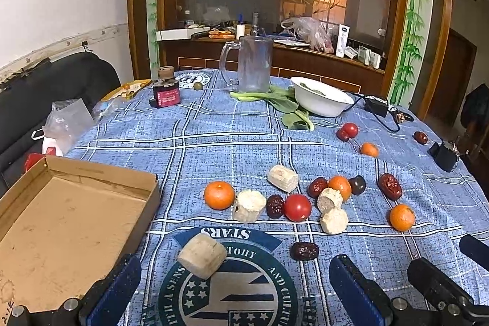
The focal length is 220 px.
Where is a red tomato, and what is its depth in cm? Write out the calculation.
Location: (297, 207)
Edge pixels: (296, 194), (298, 222)
Span in pixels = sqrt((298 - 296)^2 + (222 - 194)^2) = 28 px
True span: about 3.0 cm
Distance from the camera = focal length * true span / span in pixels = 220 * 3.0 / 28 = 23.6 cm
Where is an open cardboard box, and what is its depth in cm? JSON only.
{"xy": [48, 232], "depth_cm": 18.5}
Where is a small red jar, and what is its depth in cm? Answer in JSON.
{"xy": [166, 93], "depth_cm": 41.9}
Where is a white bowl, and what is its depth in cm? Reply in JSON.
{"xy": [322, 101], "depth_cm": 40.0}
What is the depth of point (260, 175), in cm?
28.7
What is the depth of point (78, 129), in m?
0.594
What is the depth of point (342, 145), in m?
0.361
